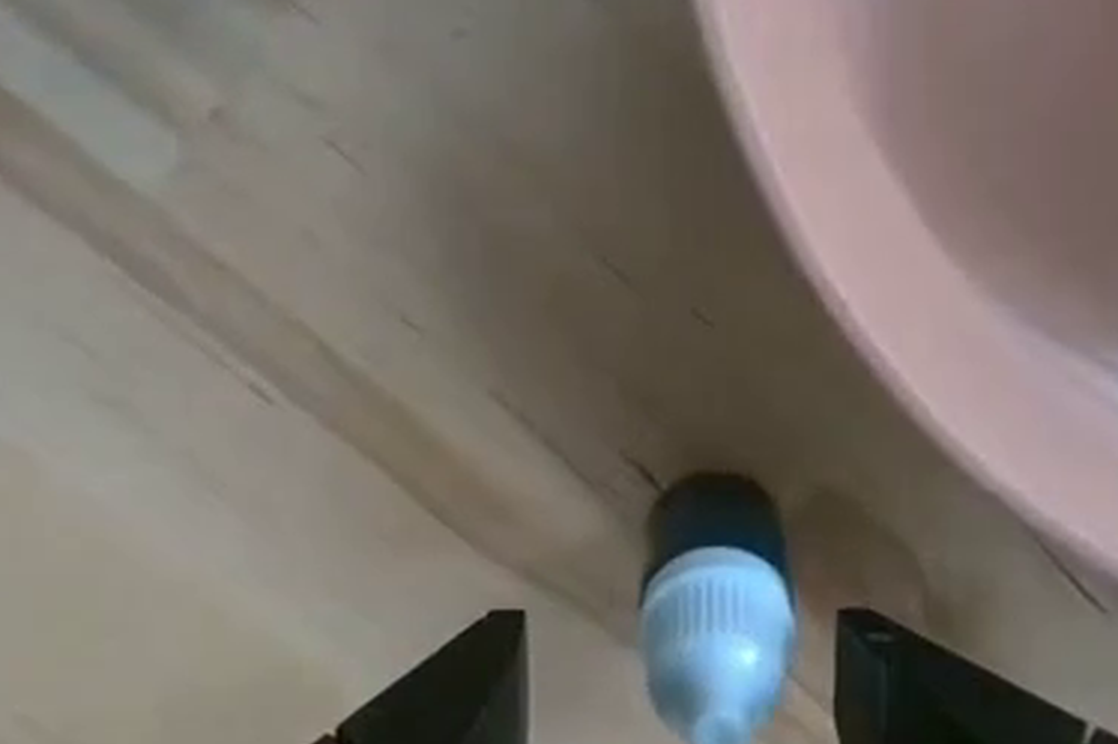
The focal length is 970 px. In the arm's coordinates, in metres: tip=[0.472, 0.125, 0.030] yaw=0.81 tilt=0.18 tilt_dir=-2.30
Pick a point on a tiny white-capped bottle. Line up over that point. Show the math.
Tiny white-capped bottle: at (718, 599)
Going straight down, the gripper lands at: (691, 645)
Offset right in the image ≈ 0.003 m
Offset up in the image ≈ 0.008 m
Image right, in the arm's axes = (cos(yaw), sin(yaw)) = (cos(0.81), sin(0.81)) = (0.689, 0.724)
Image up, in the arm's axes = (-sin(yaw), cos(yaw)) = (-0.724, 0.689)
Move = offset right × image right + offset up × image up = 0.003 × (0.689, 0.724) + 0.008 × (-0.724, 0.689) = (-0.004, 0.008) m
Goal = tip + move = (0.472, 0.125) + (-0.004, 0.008) = (0.468, 0.133) m
Length of the move = √((-0.004)² + 0.008²) = 0.009 m
Already lined up (within 0.02 m)? 0.009 < 0.02, so yes
